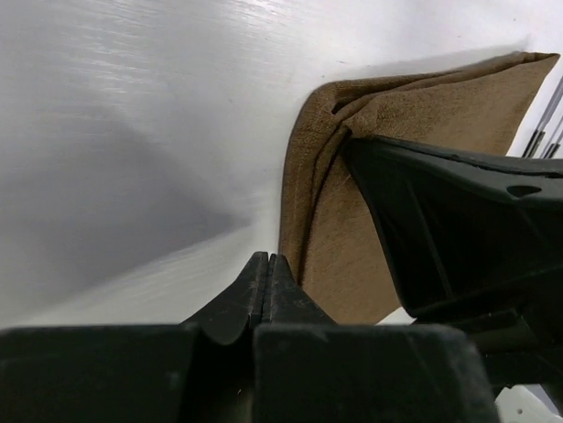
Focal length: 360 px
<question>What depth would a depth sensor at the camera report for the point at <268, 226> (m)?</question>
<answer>0.175</answer>
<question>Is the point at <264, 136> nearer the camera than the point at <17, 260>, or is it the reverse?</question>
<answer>point at <17, 260></answer>
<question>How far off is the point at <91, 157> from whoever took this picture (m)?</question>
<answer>0.106</answer>
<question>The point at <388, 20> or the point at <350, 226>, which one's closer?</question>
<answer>point at <388, 20></answer>
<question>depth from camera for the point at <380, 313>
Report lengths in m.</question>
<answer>0.332</answer>
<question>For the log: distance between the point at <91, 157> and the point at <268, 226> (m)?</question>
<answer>0.088</answer>
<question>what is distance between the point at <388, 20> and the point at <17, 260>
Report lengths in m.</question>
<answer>0.171</answer>
